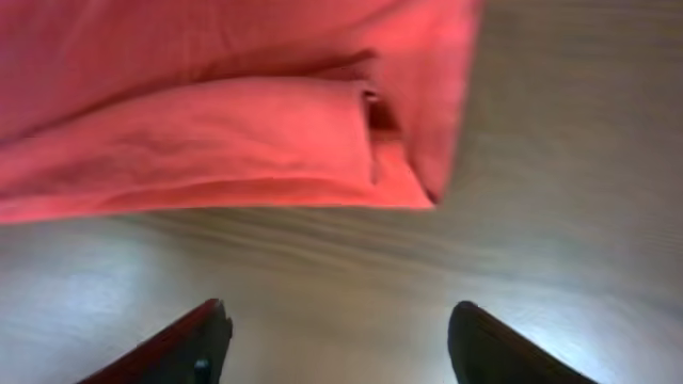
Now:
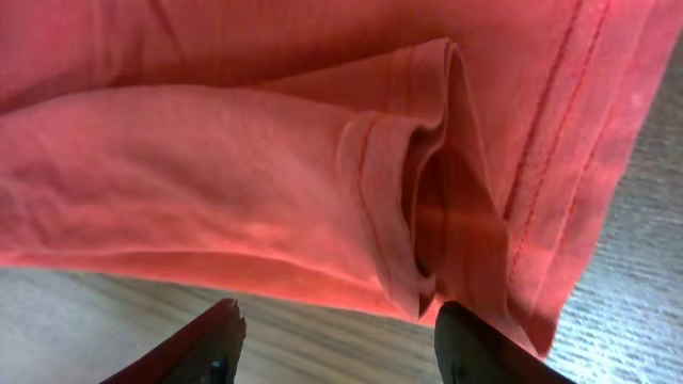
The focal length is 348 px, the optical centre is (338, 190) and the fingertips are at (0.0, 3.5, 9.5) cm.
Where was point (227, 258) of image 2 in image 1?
[258, 183]
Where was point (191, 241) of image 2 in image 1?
[237, 173]
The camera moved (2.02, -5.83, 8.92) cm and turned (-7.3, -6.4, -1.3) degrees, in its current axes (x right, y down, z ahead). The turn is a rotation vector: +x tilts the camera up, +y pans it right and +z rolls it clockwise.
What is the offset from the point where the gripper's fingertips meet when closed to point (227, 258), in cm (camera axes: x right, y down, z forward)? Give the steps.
Same point in image 1: (258, 183)
Lens distortion: small
With the camera's turn undone = (258, 183) rotated by (7.3, 6.4, 1.3) degrees = (298, 137)
Shift in y = 137 - 258 = -121 px
Pixels from centre = 137 - 190 = -53 px
Depth = (focal length × move down - pixels from centre × move ahead) / shift = (348 × (-5.83) - (-53) × 8.92) / (-121) = (-2028.84 - (-472.76)) / (-121) = -1556.08 / (-121) = 12.9 cm
Right of the camera = (x - centre x) × depth / focal length = (227 - 338) × 12.9 / 348 = -4.1 cm
Down from the camera = (y - centre y) × depth / focal length = (258 - 190) × 12.9 / 348 = 2.5 cm
From the fingertips = (right, down, depth) - fingertips = (-4.1, 2.5, 12.9) - (0.0, 3.5, 9.5) = (-4.1, -1.0, 3.4) cm
Between the fingers? no
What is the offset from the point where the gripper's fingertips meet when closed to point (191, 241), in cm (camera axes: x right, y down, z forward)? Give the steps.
Same point in image 1: (237, 173)
Lens distortion: small
With the camera's turn undone = (237, 173) rotated by (7.3, 6.4, 1.3) degrees = (278, 127)
Shift in y = 127 - 241 = -114 px
Pixels from centre = 127 - 190 = -63 px
Depth = (focal length × move down - pixels from centre × move ahead) / shift = (348 × (-5.83) - (-63) × 8.92) / (-114) = (-2028.84 - (-561.96)) / (-114) = -1466.88 / (-114) = 12.9 cm
Right of the camera = (x - centre x) × depth / focal length = (191 - 338) × 12.9 / 348 = -5.4 cm
Down from the camera = (y - centre y) × depth / focal length = (241 - 190) × 12.9 / 348 = 1.9 cm
From the fingertips = (right, down, depth) - fingertips = (-5.4, 1.9, 12.9) - (0.0, 3.5, 9.5) = (-5.4, -1.6, 3.4) cm
Between the fingers? no
